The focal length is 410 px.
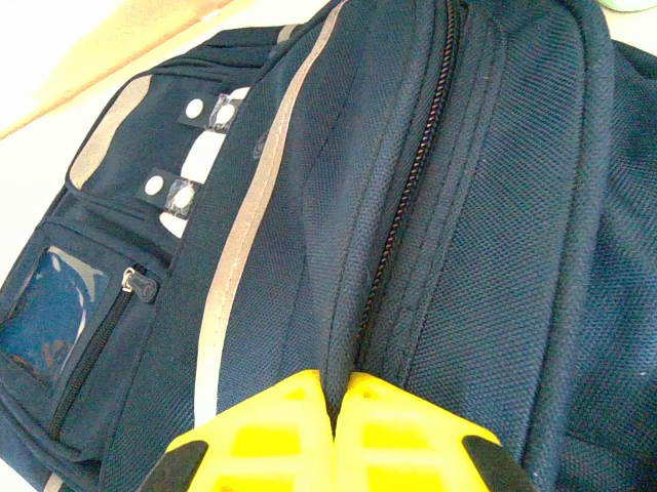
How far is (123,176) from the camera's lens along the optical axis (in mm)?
284

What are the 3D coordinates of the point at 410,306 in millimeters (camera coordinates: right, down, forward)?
(18, 14, 89)

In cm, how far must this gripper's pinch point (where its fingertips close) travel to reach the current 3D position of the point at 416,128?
6.5

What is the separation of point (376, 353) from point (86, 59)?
0.471 m

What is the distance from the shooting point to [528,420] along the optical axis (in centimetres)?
7.6

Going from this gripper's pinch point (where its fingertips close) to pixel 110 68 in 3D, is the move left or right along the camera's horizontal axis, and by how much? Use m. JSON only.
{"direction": "left", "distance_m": 0.236}

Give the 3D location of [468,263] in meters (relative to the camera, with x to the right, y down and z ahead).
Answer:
(0.031, 0.004, 0.090)

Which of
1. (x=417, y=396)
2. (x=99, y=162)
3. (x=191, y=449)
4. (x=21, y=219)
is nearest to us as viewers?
(x=191, y=449)

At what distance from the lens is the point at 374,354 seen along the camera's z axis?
89 mm

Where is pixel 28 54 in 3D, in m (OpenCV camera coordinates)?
(-0.288, -0.183, 0.383)

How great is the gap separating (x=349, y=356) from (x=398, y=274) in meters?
0.022

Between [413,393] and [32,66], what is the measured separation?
19.05 inches

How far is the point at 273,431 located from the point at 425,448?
0.082 ft

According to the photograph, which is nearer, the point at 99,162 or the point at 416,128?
the point at 416,128

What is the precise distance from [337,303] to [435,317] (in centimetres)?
2.2

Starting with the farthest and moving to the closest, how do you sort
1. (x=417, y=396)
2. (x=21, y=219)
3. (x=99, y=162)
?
(x=21, y=219) → (x=99, y=162) → (x=417, y=396)

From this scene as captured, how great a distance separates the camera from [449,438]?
0.208 feet

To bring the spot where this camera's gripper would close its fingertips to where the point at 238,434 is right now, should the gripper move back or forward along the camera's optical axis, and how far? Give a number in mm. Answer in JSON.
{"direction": "back", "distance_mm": 28}

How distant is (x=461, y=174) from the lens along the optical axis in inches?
3.72

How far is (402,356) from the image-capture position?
87 mm

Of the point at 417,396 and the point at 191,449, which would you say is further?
the point at 417,396

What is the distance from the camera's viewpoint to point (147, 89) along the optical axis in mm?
311

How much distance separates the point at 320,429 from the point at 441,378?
31 millimetres

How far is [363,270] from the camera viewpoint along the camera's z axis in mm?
85

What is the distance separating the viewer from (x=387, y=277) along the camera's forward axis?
3.60 inches

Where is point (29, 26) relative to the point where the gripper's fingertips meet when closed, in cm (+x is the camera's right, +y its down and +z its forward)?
(-27.5, -23.5, 27.2)

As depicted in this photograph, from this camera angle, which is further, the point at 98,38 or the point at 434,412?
the point at 98,38
